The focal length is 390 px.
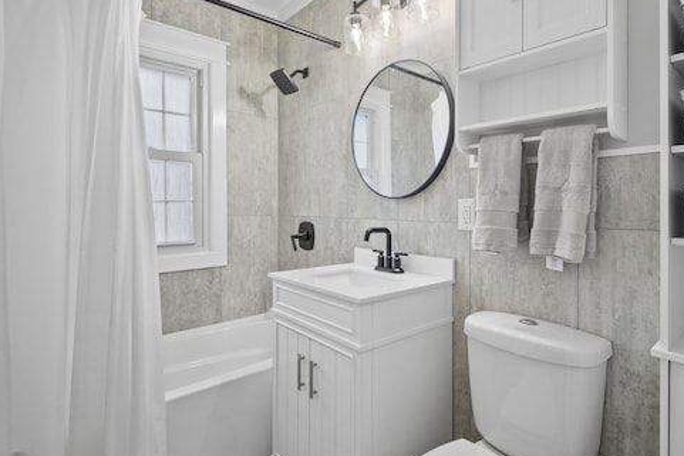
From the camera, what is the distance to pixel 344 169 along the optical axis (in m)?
2.19

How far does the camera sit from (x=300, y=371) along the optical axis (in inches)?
64.5

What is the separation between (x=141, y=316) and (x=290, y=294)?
0.56 metres

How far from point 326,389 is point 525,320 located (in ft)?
2.49

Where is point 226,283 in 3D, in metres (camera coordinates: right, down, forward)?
(-0.73, 0.35, 2.66)

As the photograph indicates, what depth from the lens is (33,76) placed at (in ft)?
4.83

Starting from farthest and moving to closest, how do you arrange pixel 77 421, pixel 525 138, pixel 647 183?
pixel 77 421 > pixel 525 138 > pixel 647 183

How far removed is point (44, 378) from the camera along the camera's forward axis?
1502mm

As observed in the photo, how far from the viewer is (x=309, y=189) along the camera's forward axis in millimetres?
2503

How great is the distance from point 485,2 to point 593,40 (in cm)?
41

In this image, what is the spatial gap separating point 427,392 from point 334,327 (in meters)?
0.46

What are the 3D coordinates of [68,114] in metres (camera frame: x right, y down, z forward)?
(-1.01, -0.43, 1.55)

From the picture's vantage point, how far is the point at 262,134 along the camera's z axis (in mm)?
2756

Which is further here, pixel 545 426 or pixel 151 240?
pixel 151 240

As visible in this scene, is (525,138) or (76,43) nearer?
(525,138)

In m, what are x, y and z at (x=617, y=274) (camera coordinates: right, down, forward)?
(0.84, 0.14, 1.13)

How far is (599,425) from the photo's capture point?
1125mm

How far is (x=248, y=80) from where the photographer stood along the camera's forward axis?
268 centimetres

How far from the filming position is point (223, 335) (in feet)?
8.35

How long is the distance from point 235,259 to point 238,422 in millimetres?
1027

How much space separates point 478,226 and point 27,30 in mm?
1737

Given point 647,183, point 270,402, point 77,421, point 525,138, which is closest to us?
point 647,183
